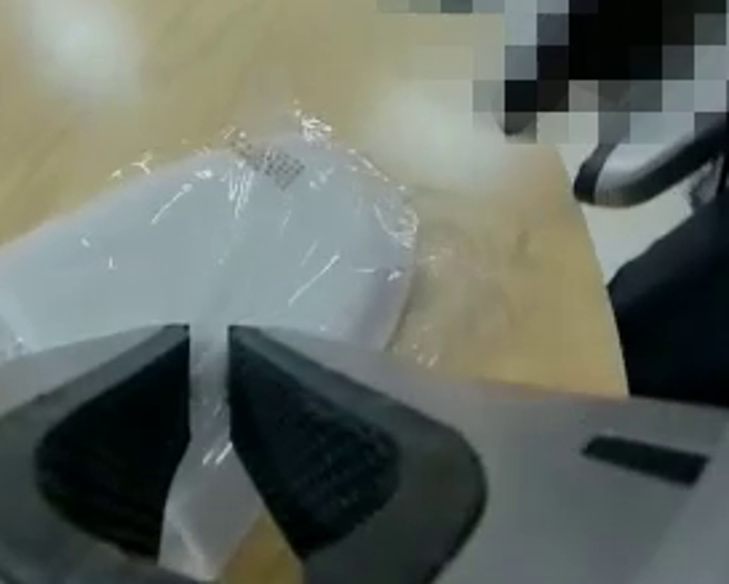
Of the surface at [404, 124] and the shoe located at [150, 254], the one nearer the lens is the shoe located at [150, 254].
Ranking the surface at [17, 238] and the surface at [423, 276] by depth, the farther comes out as the surface at [423, 276].
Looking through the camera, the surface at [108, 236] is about 0.129 m away.
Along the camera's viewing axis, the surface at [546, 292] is 0.202 m out.
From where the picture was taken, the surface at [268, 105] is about 0.200 m away.
